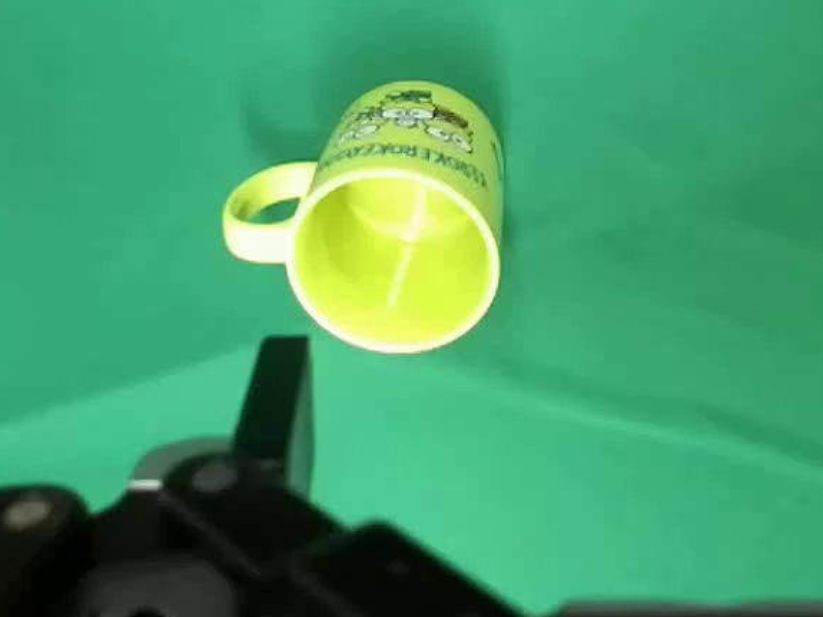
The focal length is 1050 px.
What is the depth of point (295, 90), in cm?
48.8
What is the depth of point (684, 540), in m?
0.608
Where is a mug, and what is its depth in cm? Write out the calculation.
Location: (402, 251)
Edge pixels: (297, 299), (500, 150)
Size in the image = sqrt((500 - 297)**2 + (299 - 150)**2) = 252 px
Real size ~ 11.1 cm
Distance from the camera = focal length * real size / size in the image = 1050 * 11.1 / 252 = 46.2 cm
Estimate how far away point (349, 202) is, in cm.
48.3
